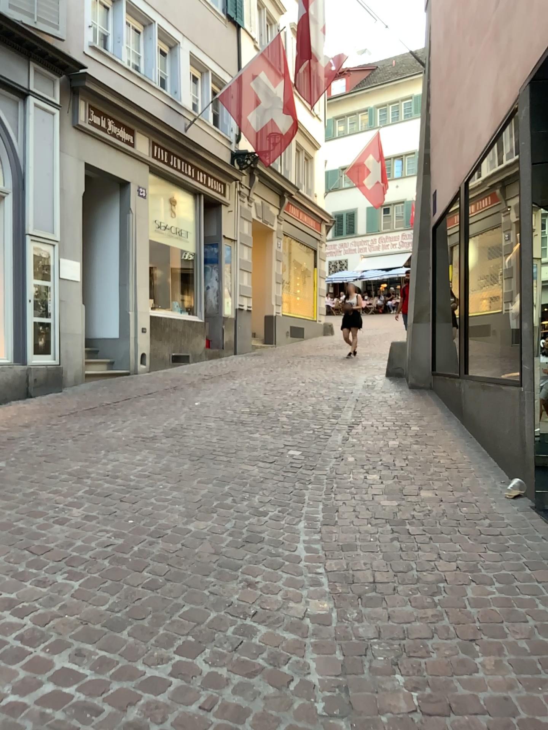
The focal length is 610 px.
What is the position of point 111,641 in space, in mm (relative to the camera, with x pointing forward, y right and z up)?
(2117, -560, -988)

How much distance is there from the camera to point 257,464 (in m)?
4.39

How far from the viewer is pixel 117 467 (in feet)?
13.6

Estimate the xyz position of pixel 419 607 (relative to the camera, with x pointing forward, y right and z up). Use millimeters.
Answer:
(2424, 583, -996)

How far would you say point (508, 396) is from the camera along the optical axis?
4145 mm

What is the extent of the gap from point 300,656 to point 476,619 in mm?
721

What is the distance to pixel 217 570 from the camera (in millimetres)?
2713

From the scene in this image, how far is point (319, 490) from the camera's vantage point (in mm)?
3863

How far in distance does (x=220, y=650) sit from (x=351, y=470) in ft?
7.54

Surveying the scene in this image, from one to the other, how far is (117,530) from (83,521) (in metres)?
0.22

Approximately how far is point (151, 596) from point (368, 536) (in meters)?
1.19

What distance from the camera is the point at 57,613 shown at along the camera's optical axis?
2.28 metres

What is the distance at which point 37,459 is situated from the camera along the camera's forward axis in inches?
168

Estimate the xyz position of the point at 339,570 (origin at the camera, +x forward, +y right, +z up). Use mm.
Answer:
(2758, 302, -965)

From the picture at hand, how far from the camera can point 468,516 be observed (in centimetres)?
336

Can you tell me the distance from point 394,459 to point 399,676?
8.46ft

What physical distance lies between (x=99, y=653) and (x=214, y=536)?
1.08m

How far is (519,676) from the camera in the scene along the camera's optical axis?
200cm
